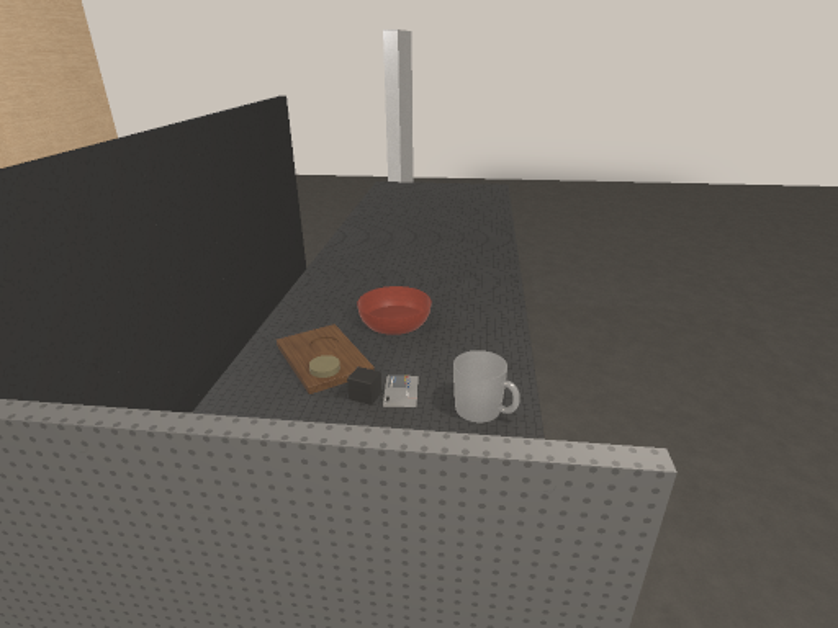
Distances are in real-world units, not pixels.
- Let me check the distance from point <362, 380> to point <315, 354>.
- 161 millimeters
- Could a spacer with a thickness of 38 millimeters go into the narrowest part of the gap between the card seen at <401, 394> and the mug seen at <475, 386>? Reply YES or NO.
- YES
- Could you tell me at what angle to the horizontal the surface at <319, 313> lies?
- 0°
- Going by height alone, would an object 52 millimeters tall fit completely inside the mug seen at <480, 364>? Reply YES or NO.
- YES
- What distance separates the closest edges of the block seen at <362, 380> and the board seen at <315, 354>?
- 25 millimeters
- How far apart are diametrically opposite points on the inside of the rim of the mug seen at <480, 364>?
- 76 millimeters
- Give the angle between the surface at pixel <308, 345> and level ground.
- 4°
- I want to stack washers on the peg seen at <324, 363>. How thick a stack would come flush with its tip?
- 12 millimeters
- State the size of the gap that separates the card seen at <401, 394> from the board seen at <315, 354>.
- 25 millimeters
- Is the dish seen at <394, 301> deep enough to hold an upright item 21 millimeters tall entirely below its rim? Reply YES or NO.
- YES
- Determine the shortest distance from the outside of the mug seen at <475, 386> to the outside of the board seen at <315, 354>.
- 159 millimeters
